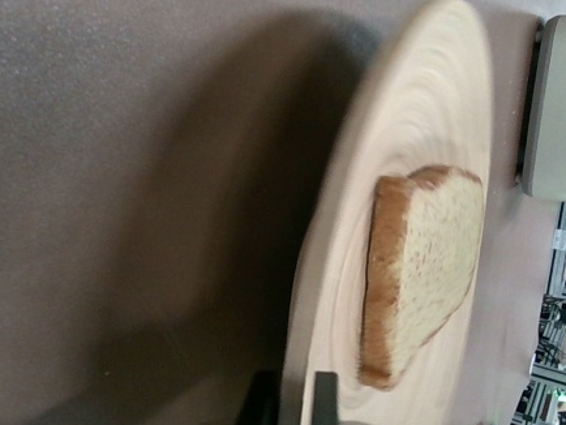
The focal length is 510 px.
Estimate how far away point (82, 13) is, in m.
0.13
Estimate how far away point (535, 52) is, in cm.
68.4
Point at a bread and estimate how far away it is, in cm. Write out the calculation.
Location: (425, 230)
Opposite edges: (411, 360), (433, 166)
Apparent span = √((433 − 411)² + (360 − 166)²) = 195 px
Physical span ≈ 9.9 cm
Depth = focal length × physical span / apparent span = 510 × 9.9 / 195 = 25.9 cm
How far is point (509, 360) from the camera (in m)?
0.99
